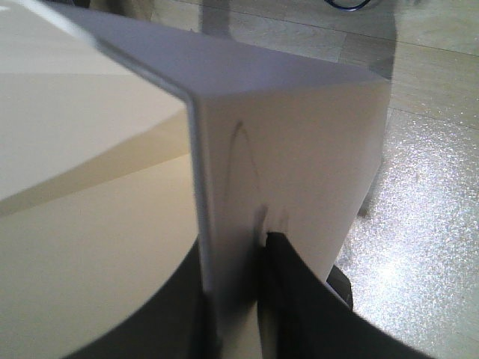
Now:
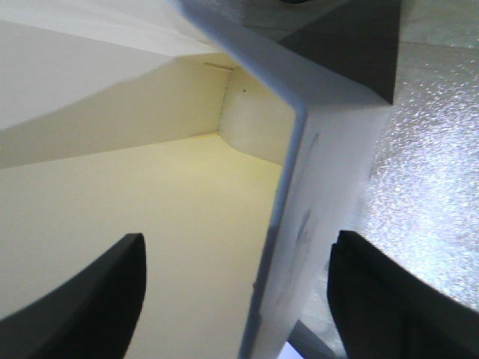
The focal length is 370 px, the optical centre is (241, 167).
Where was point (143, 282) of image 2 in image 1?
on the gripper
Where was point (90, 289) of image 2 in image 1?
on the gripper
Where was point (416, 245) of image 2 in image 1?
[425, 200]
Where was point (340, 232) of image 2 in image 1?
on the gripper
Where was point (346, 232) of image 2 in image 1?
on the gripper
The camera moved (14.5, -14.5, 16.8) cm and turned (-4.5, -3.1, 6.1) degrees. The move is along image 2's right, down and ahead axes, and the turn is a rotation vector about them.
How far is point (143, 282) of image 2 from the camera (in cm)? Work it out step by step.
Match in image 1: it moves with the camera, so can't triangulate
Depth ~ 11.0 cm
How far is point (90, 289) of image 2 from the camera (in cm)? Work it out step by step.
Match in image 1: it moves with the camera, so can't triangulate
Depth ~ 8.1 cm
